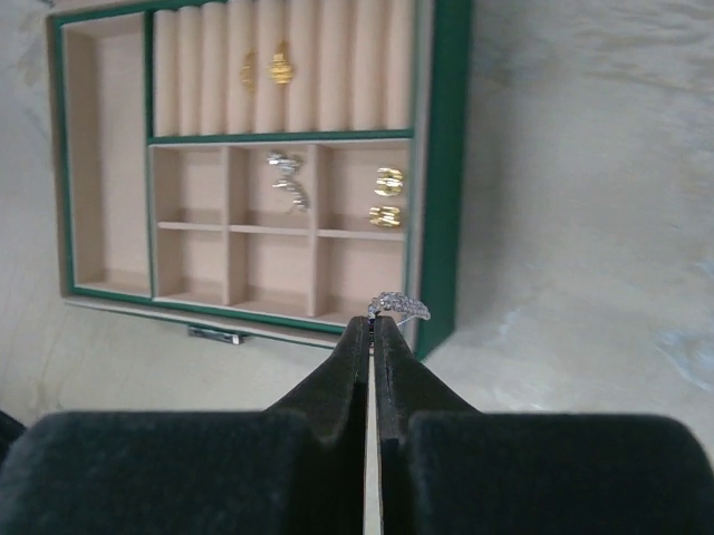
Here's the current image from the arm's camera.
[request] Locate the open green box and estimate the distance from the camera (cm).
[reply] <444, 167>, 21.6 cm
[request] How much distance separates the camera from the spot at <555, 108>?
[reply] 22.5 cm
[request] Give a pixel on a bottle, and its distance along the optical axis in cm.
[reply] no bottle visible
